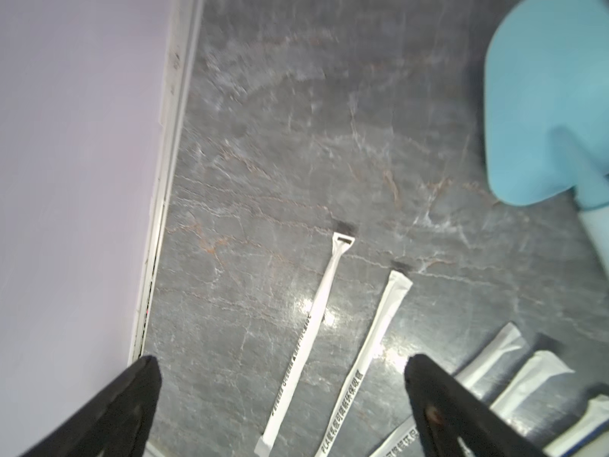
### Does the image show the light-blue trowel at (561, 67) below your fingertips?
No.

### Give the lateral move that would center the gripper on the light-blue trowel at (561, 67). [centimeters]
Probably 13.8 cm to the right.

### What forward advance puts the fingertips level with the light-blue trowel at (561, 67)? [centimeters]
Estimated 8.1 cm.

